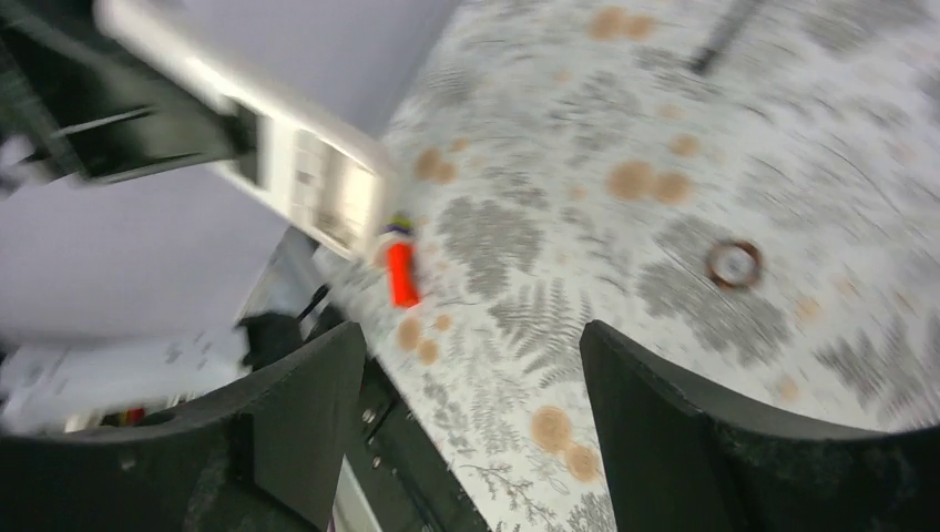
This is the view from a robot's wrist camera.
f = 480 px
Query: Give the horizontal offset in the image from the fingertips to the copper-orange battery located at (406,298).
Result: 7.9 centimetres left
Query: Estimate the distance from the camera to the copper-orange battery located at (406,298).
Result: 56.0 centimetres
